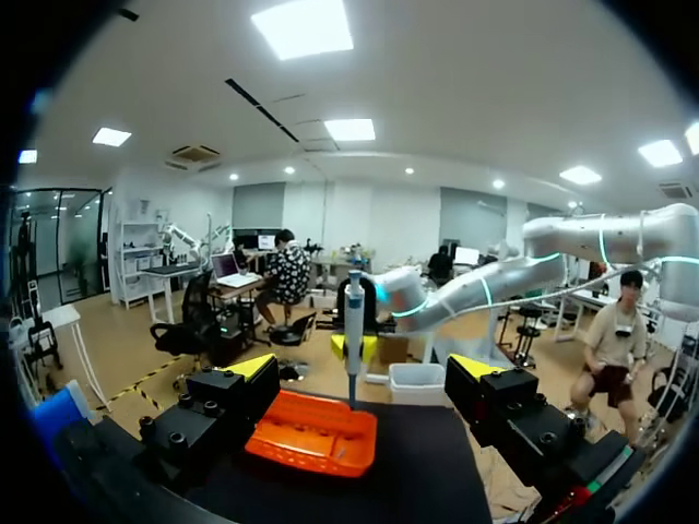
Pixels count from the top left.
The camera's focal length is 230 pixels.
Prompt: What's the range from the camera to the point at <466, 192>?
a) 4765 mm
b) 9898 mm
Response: a

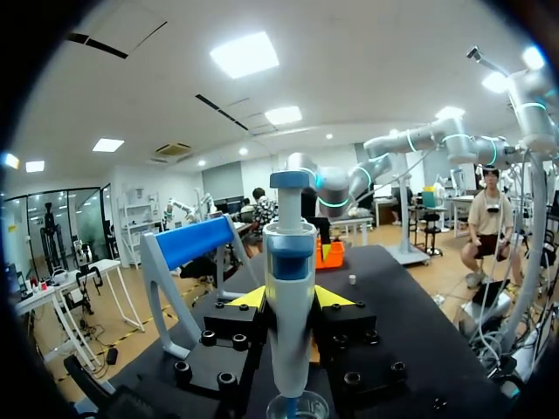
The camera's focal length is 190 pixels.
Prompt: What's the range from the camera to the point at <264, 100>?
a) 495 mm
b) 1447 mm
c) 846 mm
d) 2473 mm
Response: d

